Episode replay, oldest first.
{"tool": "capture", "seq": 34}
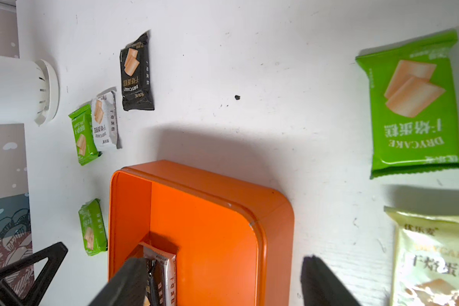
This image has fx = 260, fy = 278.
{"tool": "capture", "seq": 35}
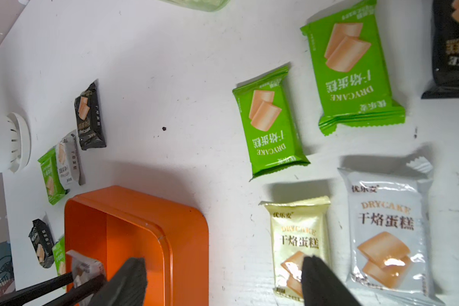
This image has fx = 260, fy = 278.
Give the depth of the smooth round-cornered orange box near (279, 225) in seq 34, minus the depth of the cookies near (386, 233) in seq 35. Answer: 28mm
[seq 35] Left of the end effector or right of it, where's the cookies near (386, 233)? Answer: Right
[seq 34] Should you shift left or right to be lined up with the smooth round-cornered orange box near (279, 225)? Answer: Right
